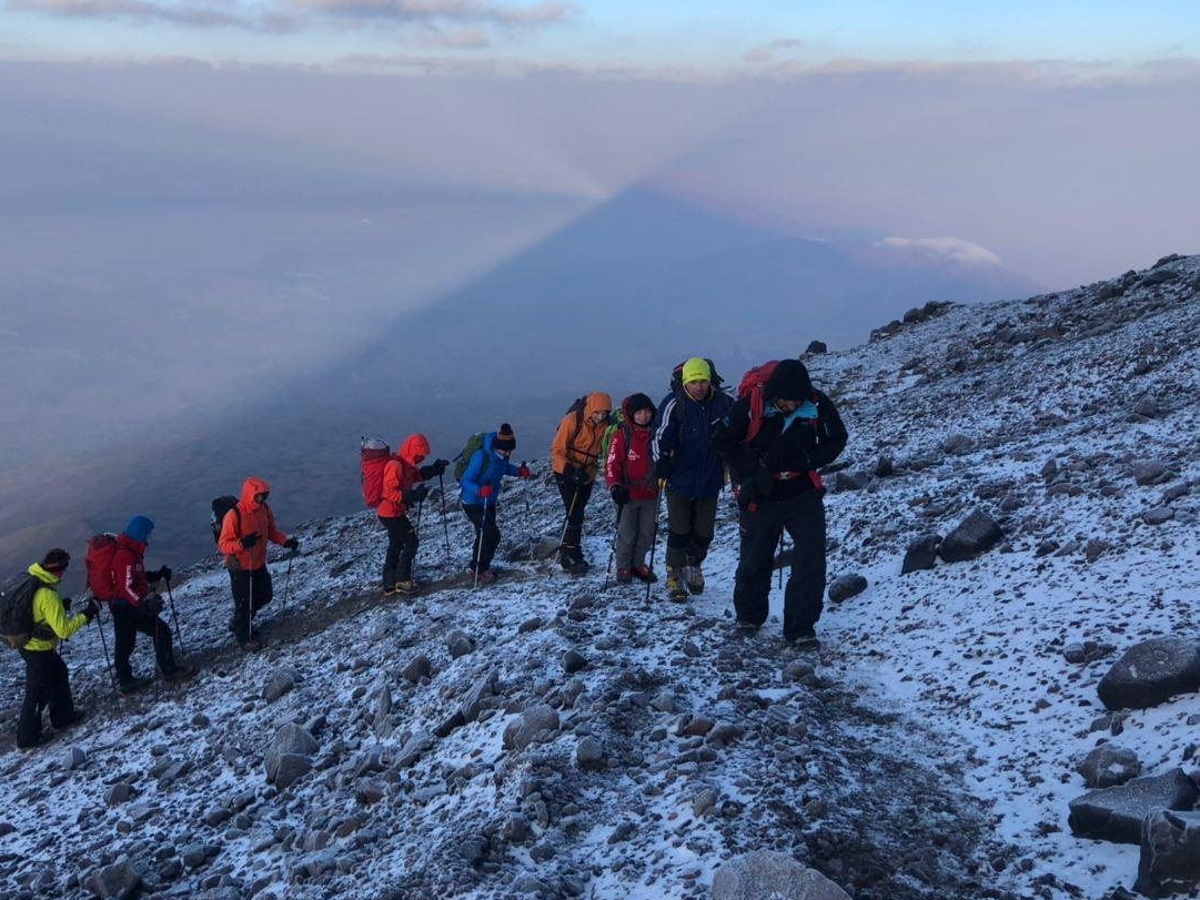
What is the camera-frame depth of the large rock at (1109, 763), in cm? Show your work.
Edge pixels: (1078, 766), (1140, 766)
True size across the line of sight: about 38.3 cm
Size in the image = 1140 - 1078 = 62 px
Focal length: about 940 px
Distance from the camera = focal length * true size / size in the image = 940 * 38.3 / 62 = 580.7 cm
